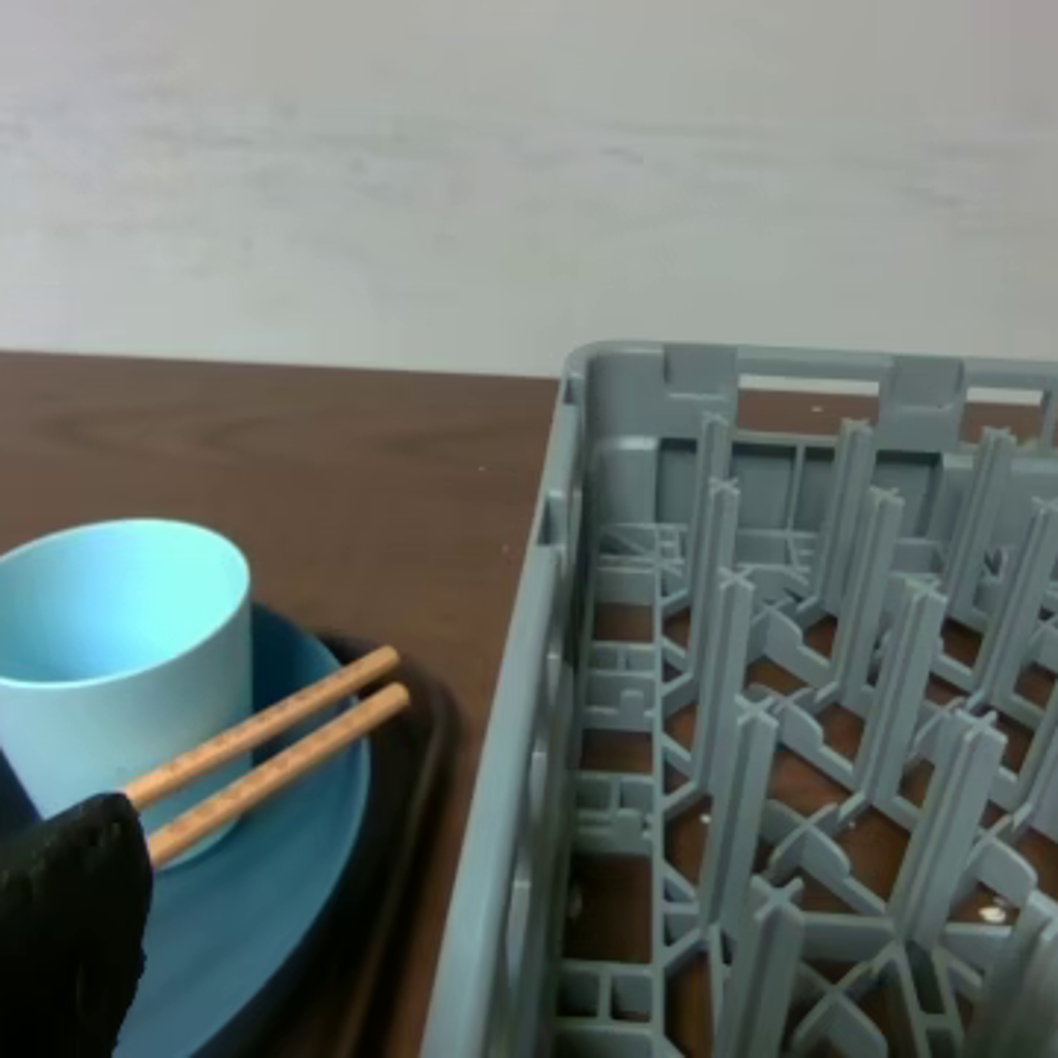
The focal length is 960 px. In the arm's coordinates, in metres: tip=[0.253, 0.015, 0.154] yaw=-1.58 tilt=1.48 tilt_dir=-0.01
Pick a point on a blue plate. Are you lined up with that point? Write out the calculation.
Blue plate: at (239, 897)
Spot straight below the gripper: below the image
Offset right in the image: about -0.099 m
Offset up in the image: about 0.119 m
Image right, in the arm's axes = (cos(yaw), sin(yaw)) = (cos(-1.58), sin(-1.58)) = (-0.009, -1.000)
Image up, in the arm's axes = (-sin(yaw), cos(yaw)) = (1.000, -0.009)
Move = offset right * image right + offset up * image up = -0.099 * (-0.009, -1.000) + 0.119 * (1.000, -0.009) = (0.120, 0.098) m
Goal = tip + move = (0.253, 0.015) + (0.120, 0.098) = (0.373, 0.113) m
Length of the move = sqrt(0.120^2 + 0.098^2) = 0.155 m
Lined up (within 0.02 m)? 0.155 >= 0.02, so no
